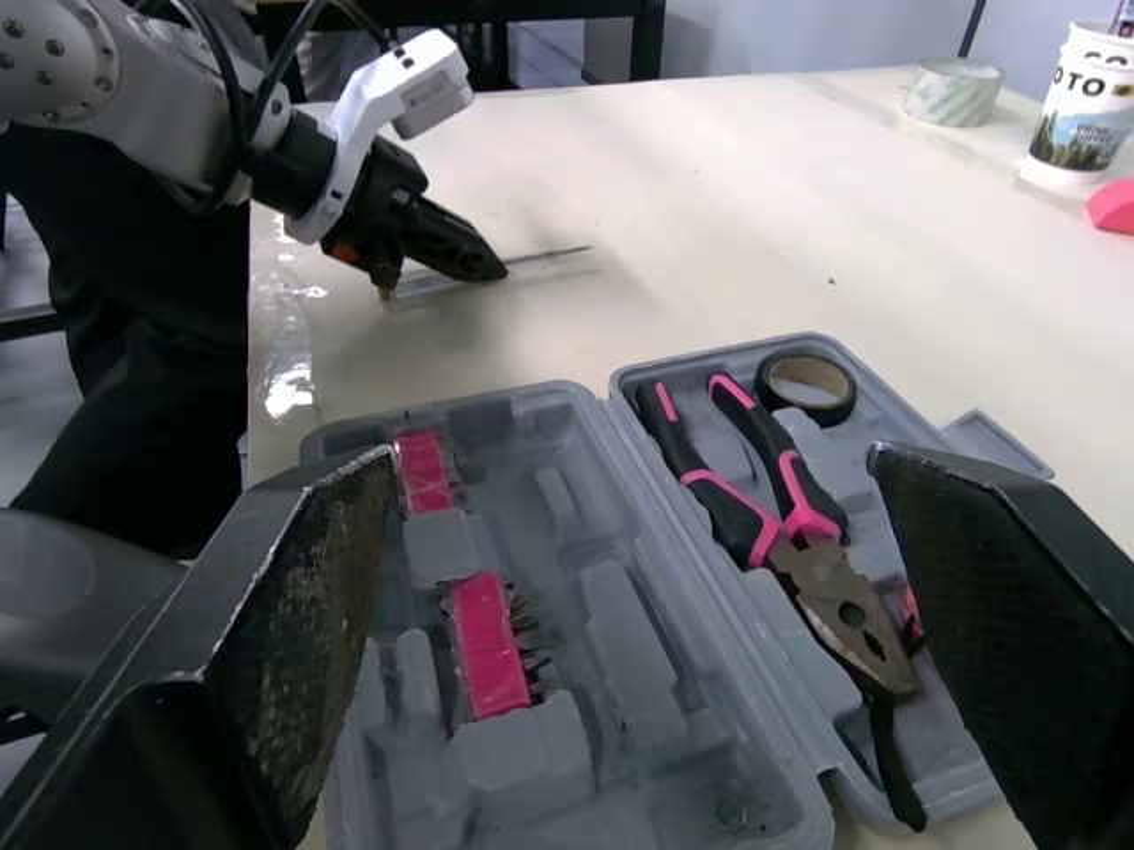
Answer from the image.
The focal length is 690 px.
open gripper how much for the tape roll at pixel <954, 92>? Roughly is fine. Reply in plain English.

The breadth of the tape roll at pixel <954, 92> is about 7 centimeters.

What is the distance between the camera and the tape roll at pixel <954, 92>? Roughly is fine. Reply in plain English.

The depth of the tape roll at pixel <954, 92> is 60 centimeters.

